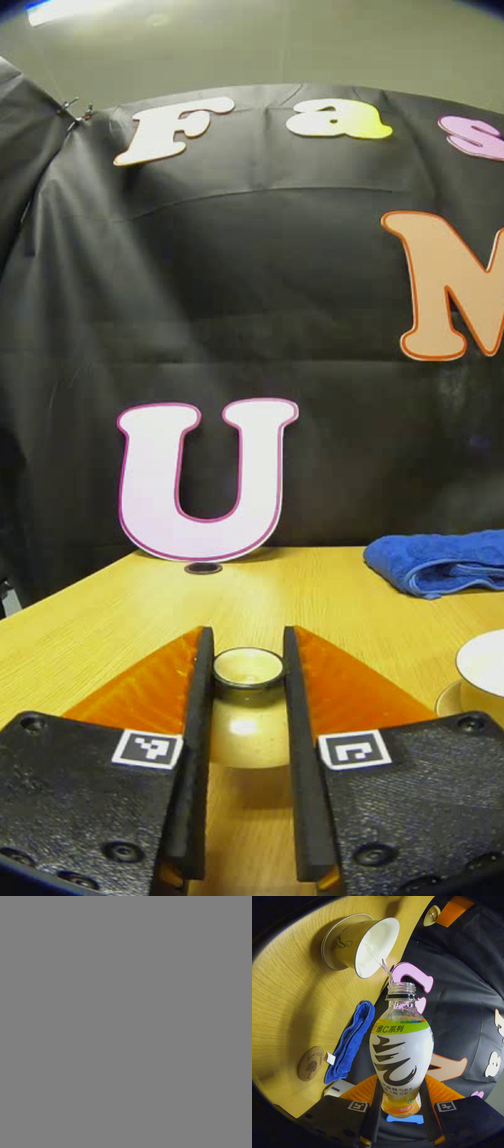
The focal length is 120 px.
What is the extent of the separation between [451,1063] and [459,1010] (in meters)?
0.380

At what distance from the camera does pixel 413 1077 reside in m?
0.077

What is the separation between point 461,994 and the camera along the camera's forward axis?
555 mm

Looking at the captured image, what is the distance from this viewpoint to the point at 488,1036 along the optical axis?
0.508m

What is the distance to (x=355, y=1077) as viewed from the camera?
1.678 ft

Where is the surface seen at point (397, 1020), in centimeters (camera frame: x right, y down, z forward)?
(1.4, -0.2, 8.1)

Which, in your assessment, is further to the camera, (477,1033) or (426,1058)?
(477,1033)

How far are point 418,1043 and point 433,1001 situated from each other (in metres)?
0.623

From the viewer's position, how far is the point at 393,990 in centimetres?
9.1

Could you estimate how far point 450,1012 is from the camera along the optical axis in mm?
571

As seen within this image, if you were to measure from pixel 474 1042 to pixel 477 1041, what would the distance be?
4.4 centimetres

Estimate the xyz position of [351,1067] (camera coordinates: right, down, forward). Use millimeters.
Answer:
(-147, 260, 527)

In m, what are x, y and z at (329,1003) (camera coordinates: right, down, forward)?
(-0.105, -0.044, 0.219)

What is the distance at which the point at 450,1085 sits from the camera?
0.487m

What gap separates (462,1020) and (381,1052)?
706mm

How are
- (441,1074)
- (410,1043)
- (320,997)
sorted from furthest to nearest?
(441,1074) → (320,997) → (410,1043)

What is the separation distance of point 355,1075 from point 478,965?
126.1 centimetres

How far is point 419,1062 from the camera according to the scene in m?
0.075

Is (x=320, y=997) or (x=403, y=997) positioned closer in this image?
(x=403, y=997)

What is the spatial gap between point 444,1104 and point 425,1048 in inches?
2.24

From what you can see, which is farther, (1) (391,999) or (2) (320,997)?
(2) (320,997)

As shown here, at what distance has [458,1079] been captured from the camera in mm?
489

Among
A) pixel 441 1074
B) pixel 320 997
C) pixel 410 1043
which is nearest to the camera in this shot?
pixel 410 1043
